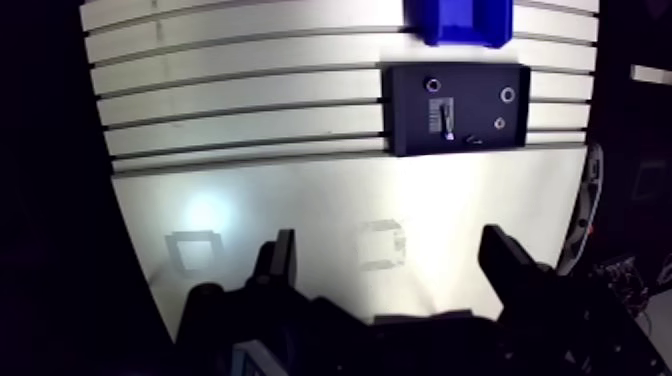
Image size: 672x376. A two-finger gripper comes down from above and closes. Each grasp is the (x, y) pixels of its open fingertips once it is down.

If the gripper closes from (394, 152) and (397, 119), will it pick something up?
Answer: No

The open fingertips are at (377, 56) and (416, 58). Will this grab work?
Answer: No

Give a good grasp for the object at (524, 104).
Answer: [[450, 159], [458, 136]]

